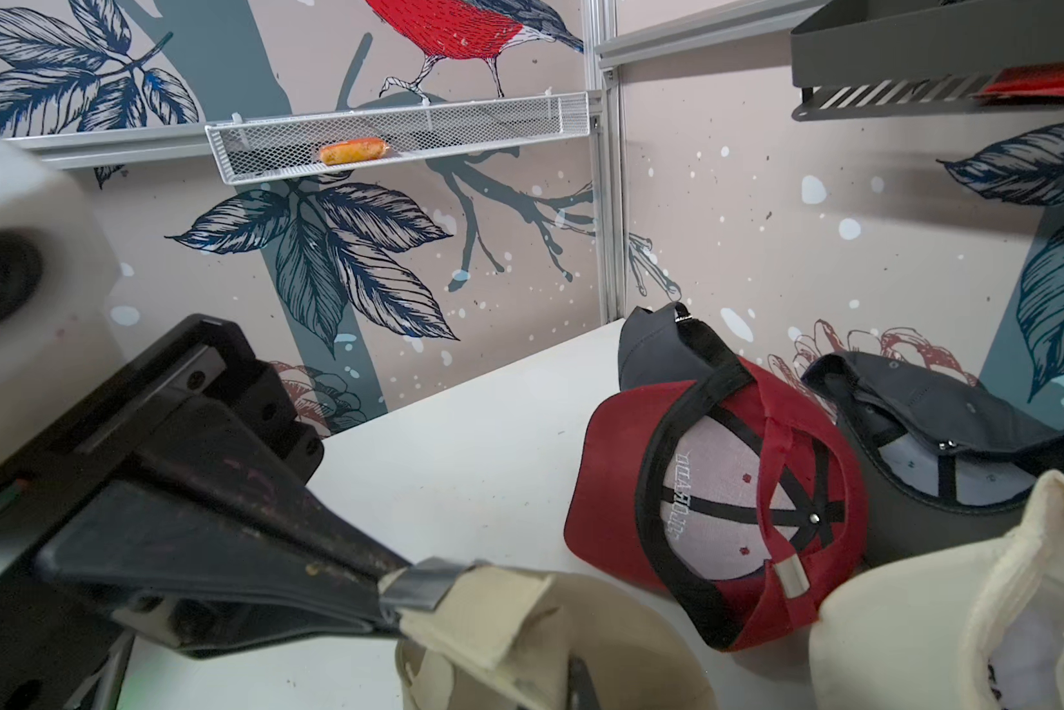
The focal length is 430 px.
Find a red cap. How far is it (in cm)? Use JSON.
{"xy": [718, 506], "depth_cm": 42.7}
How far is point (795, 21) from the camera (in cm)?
43.6
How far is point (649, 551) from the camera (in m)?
0.364
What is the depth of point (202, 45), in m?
0.475
